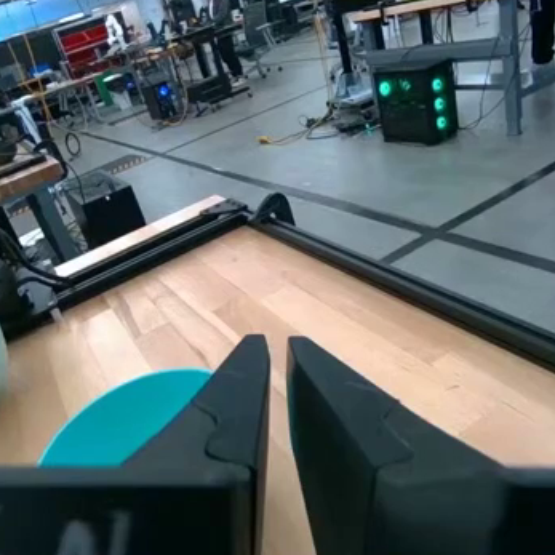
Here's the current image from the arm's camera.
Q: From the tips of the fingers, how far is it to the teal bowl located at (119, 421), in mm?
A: Around 281mm to the teal bowl located at (119, 421).
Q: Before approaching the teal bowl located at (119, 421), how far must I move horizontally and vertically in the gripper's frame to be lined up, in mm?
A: The gripper should go 91mm left and 168mm down.
